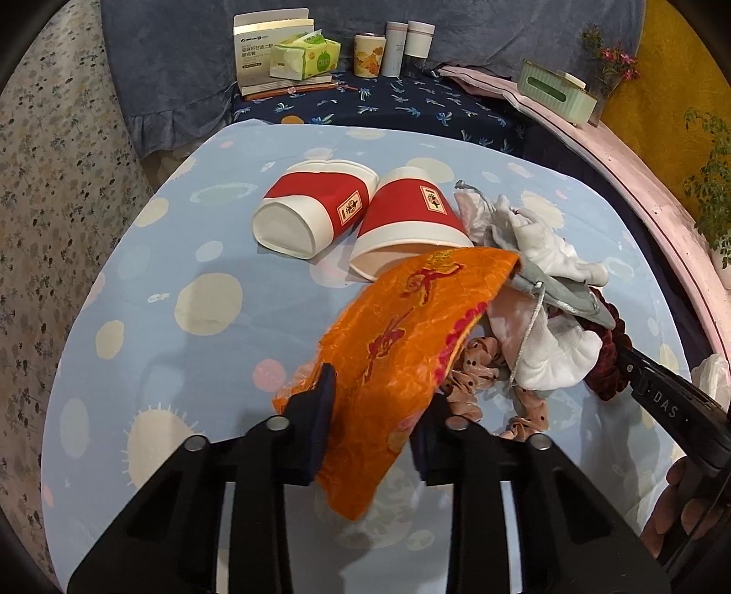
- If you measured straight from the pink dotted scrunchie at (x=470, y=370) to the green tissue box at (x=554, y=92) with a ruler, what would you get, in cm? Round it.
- Roughly 71 cm in a straight line.
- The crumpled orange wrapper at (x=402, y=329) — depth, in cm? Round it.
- Roughly 10 cm from the viewpoint.
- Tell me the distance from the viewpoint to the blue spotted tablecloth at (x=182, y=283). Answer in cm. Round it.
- 18 cm from the camera.
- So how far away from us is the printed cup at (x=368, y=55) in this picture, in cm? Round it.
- 55 cm.
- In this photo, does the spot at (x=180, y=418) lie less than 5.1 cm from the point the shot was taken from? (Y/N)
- N
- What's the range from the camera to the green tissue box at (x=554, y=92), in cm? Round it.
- The green tissue box at (x=554, y=92) sits about 42 cm away.
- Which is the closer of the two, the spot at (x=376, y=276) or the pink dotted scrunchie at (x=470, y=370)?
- The pink dotted scrunchie at (x=470, y=370) sits closer.
